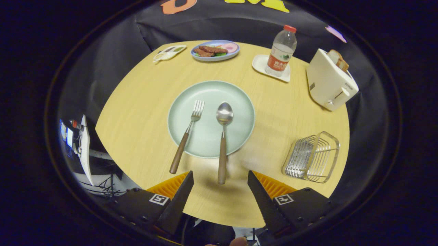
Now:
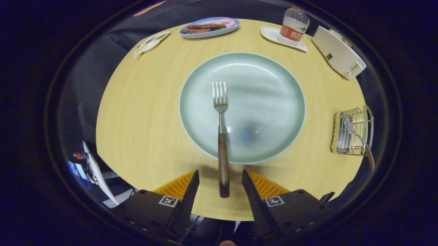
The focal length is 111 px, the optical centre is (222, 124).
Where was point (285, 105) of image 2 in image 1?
[240, 125]
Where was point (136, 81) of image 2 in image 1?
[148, 84]
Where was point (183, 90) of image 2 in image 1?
[175, 102]
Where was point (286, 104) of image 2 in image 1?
[241, 124]
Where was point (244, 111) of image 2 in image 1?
[208, 124]
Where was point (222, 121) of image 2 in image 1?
[191, 127]
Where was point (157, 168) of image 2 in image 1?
[141, 149]
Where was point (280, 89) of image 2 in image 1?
[241, 113]
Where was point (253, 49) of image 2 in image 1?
[238, 78]
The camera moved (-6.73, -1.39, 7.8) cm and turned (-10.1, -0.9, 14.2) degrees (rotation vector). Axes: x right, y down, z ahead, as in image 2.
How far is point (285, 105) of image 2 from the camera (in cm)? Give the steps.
Same point in image 1: (240, 125)
Lens distortion: too large to triangulate
Depth: about 15.9 cm
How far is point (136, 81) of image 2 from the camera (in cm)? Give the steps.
Same point in image 1: (148, 84)
Lens distortion: too large to triangulate
Depth: about 22.4 cm
